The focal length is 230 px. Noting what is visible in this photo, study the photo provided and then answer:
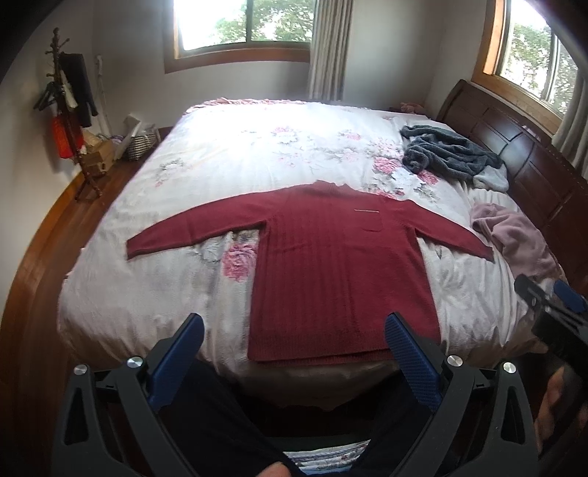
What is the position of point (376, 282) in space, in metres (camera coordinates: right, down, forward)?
(0.207, 0.082, 0.537)

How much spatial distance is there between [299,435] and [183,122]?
1.725 meters

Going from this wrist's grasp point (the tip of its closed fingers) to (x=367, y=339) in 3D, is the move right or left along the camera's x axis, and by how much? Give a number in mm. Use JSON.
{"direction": "right", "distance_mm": 159}

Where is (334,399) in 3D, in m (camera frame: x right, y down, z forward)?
(0.120, 0.447, 0.563)

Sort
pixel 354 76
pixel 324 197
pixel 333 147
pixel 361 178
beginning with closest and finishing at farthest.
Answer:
pixel 324 197 → pixel 361 178 → pixel 333 147 → pixel 354 76

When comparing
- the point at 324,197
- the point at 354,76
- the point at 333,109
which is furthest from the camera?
the point at 354,76

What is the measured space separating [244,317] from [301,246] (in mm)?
235

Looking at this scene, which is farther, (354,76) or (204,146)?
(354,76)

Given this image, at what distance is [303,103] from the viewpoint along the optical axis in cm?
135.6

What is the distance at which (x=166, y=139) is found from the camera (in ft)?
3.348

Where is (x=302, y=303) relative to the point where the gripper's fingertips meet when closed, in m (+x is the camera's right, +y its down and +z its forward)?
(0.019, 0.084, 0.362)

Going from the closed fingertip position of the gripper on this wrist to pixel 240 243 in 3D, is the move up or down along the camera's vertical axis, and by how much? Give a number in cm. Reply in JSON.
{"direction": "up", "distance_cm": 5.3}

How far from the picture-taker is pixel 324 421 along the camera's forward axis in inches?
25.76

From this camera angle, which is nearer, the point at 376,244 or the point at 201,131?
the point at 376,244

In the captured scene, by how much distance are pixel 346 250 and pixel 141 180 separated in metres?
0.861

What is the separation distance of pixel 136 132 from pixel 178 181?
1648 mm

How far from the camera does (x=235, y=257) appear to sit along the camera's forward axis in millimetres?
554

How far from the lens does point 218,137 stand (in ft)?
3.303

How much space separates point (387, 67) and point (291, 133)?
1448 millimetres

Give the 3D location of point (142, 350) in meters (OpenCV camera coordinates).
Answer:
(-0.339, 0.227, 0.385)

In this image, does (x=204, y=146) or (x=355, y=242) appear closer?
(x=355, y=242)

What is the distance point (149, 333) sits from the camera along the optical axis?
407mm

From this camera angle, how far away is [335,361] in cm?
42.0

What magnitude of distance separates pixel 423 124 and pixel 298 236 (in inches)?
49.99

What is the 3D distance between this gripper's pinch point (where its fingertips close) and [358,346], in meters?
0.374

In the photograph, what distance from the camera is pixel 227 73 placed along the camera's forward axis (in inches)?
60.98

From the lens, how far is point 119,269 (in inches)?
19.28
